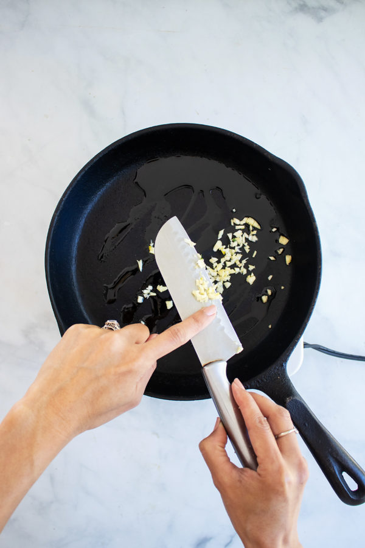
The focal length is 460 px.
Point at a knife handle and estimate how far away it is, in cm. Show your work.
Pixel: (229, 412)
Edges: (211, 362), (252, 469)
Apparent size = √((252 − 211)² + (469 − 362)²) = 115 px
Real size ≈ 11.0 cm
Distance from the camera = focal length × real size ÷ apparent size = 460 × 11.0 ÷ 115 = 44.0 cm
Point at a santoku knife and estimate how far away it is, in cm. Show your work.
Pixel: (207, 339)
Edges: (167, 222), (253, 469)
Apparent size = √((253 − 167)² + (469 − 222)²) = 262 px
Real size ≈ 27.9 cm
Distance from the camera = focal length × real size ÷ apparent size = 460 × 27.9 ÷ 262 = 49.0 cm
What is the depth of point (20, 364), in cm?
58.8
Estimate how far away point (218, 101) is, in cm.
60.7
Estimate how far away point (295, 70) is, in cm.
61.7
